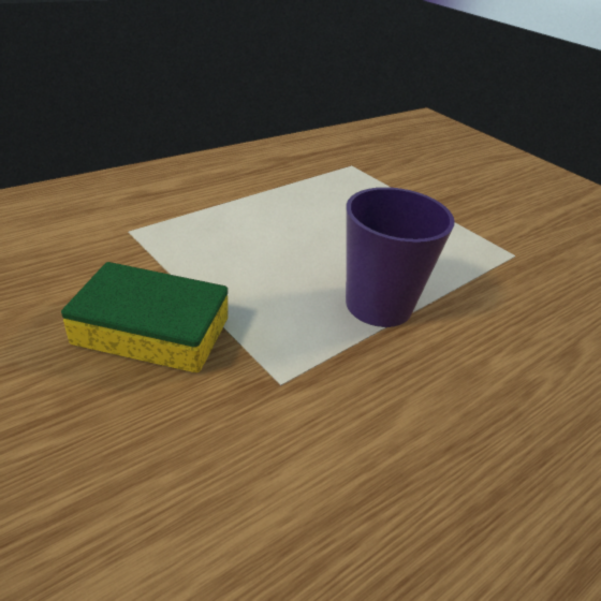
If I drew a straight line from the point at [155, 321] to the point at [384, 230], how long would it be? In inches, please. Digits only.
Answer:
7
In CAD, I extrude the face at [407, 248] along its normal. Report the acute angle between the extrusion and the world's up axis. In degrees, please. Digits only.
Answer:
82
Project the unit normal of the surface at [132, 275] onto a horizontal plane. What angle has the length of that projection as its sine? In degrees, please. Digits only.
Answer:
0
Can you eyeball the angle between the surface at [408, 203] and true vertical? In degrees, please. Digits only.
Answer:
8
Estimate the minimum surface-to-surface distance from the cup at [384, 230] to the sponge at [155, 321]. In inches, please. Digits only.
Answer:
3
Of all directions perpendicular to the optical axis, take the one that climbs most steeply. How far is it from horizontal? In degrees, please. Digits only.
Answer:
51
